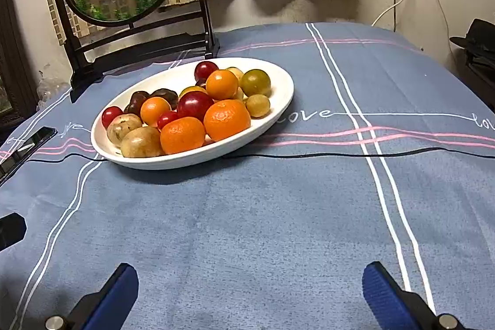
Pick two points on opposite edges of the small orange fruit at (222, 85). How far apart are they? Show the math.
Real size: about 3.5 cm
Opposite edges: (205, 85), (238, 85)
Size in pixels = 238 - 205 = 33 px
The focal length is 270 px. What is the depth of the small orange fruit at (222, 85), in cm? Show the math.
Distance from the camera = focal length * real size / size in pixels = 270 * 3.5 / 33 = 28.6 cm
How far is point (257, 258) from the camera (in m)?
0.177
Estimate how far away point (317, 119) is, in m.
0.278
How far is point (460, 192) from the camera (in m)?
0.181
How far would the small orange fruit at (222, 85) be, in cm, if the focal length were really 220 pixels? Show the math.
Distance from the camera = focal length * real size / size in pixels = 220 * 3.5 / 33 = 23.3 cm
